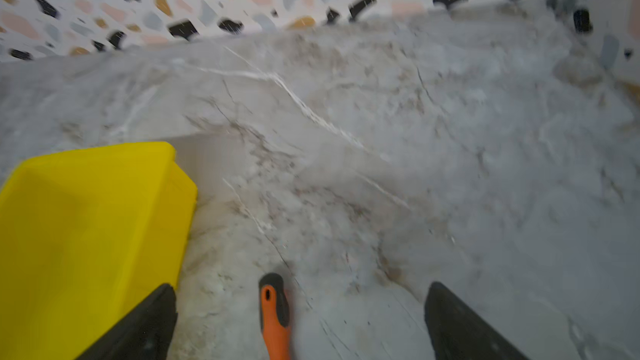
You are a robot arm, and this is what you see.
Relative to my fingertips, how far to the side is the bin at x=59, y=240? I need it in centimeters.

27.6 centimetres left

How should the TCP move vertically in its camera image, up or down, to point straight at the orange handle?

Down

How much further along its pointing direction must the tool tip go to reach the level of the orange handle? I need it in centimeters.

Approx. 6.2 centimetres

how far away is the bin from the camera in this shot
I need it in centimeters.

Approx. 29.0 centimetres

